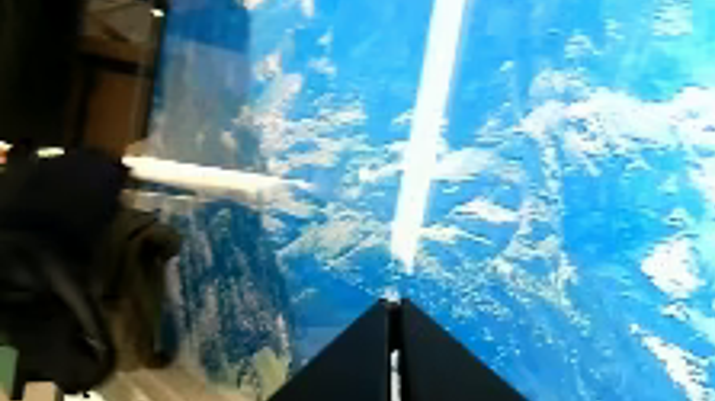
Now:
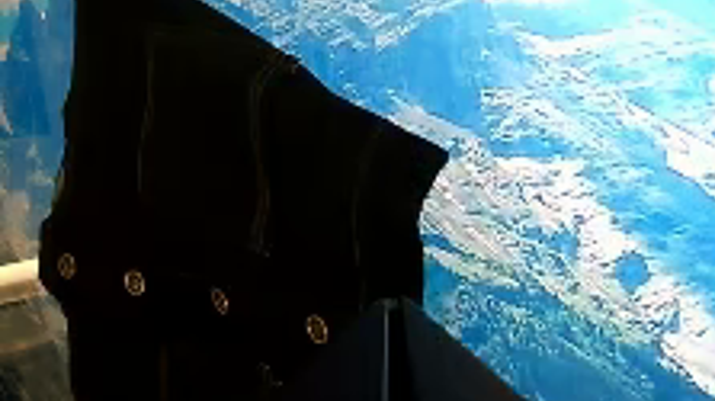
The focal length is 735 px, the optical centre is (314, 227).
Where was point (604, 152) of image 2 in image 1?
out of view
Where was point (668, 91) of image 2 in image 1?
out of view
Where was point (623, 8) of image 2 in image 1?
out of view
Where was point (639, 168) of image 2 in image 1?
out of view
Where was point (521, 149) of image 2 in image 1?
out of view
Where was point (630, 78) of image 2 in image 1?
out of view
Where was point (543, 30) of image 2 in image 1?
out of view
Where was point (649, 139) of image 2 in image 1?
out of view
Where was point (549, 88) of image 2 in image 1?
out of view
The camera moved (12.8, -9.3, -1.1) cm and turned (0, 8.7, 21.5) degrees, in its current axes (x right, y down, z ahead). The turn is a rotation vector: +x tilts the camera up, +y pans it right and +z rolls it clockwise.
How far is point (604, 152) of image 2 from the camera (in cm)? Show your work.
Match in image 1: out of view, so can't triangulate
Estimated depth ≈ 42.5 cm
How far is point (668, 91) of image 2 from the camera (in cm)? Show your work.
Match in image 1: out of view, so can't triangulate
Estimated depth ≈ 39.8 cm
